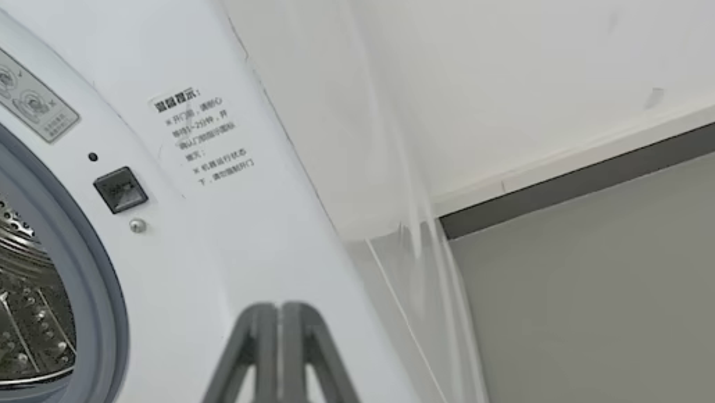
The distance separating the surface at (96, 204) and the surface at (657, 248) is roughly 28.4 inches.
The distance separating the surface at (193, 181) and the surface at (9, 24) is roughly 4.4 inches.
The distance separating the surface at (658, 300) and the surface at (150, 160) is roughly 25.7 inches.
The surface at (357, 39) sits 28.8 inches from the camera.
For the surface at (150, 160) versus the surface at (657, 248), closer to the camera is the surface at (150, 160).
